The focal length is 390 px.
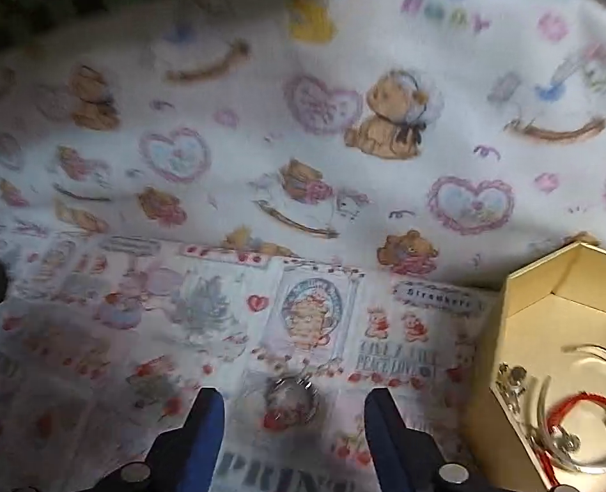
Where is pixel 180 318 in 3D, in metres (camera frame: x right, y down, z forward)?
(-0.060, 0.035, 0.185)

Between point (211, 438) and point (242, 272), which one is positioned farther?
point (242, 272)

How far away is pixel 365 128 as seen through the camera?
14.2cm

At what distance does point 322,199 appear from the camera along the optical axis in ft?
0.57

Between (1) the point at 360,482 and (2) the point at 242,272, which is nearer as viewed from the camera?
(1) the point at 360,482

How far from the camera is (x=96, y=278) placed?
20.5 centimetres

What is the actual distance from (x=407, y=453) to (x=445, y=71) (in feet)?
0.38

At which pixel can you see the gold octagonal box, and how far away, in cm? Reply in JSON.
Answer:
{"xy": [486, 377], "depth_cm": 11.9}

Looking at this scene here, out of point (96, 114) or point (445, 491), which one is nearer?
point (445, 491)

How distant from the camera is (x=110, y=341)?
0.577ft

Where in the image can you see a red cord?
[559, 409]

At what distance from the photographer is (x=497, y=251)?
0.17 meters

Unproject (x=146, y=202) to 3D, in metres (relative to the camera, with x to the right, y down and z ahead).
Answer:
(-0.086, -0.026, 0.204)

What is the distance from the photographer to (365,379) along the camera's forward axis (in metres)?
0.16

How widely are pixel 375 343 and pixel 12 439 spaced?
0.18 meters

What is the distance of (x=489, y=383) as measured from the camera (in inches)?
4.45

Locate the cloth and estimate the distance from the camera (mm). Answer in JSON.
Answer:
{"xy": [295, 248], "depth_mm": 202}

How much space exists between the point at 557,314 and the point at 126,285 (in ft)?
0.75

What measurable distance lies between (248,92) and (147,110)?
4.9cm

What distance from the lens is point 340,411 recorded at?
0.15 m
